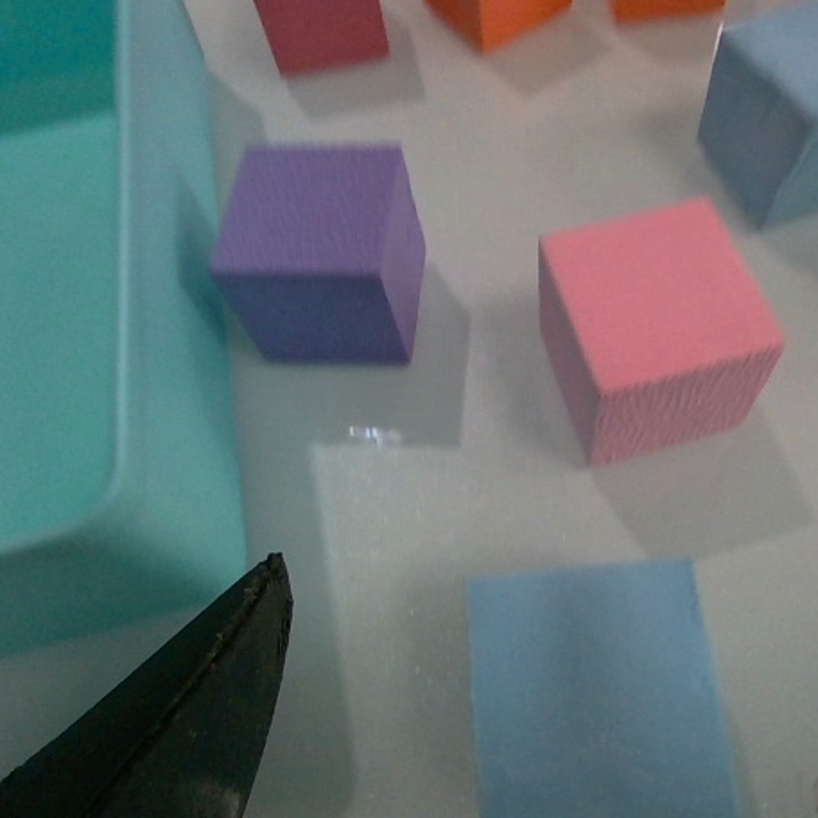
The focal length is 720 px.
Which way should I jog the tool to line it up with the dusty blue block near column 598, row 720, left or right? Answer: right
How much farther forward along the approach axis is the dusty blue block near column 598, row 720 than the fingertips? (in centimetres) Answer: 3.6
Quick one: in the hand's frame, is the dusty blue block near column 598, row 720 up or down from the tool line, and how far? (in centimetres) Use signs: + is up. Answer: -8.8
